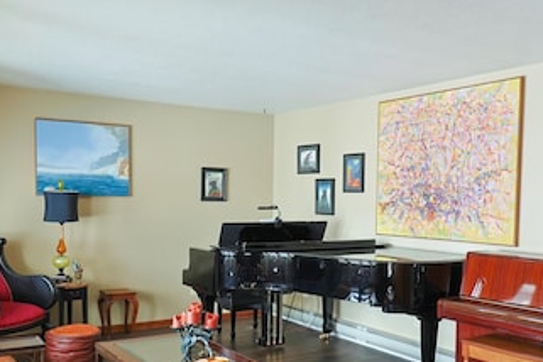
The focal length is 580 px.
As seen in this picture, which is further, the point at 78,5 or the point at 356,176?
the point at 356,176

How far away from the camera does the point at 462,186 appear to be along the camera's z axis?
486cm

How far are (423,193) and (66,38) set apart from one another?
3.17 meters

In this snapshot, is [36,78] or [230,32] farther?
[36,78]

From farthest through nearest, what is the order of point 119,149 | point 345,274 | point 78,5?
point 119,149, point 345,274, point 78,5

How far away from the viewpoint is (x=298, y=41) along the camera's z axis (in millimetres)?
3956

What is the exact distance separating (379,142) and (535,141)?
166 centimetres

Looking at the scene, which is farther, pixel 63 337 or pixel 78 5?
pixel 63 337

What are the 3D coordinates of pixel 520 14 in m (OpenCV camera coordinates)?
(1.38, -0.91, 3.27)

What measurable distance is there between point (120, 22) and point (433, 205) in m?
3.01

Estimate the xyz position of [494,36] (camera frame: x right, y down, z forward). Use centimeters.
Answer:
(141, -90, 371)

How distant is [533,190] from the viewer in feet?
14.2

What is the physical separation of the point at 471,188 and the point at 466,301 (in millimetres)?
1126

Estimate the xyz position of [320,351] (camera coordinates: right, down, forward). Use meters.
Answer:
(0.48, 1.64, 5.48)

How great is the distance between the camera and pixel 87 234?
609 centimetres

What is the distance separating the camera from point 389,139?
5611 millimetres

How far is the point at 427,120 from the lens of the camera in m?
5.23

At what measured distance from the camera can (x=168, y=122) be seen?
6639 millimetres

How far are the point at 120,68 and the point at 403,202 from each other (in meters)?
2.75

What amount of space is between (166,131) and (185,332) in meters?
3.62

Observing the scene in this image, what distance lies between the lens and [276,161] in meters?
7.31

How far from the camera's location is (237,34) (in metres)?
3.82

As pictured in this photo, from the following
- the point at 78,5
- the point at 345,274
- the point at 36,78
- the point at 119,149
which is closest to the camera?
the point at 78,5
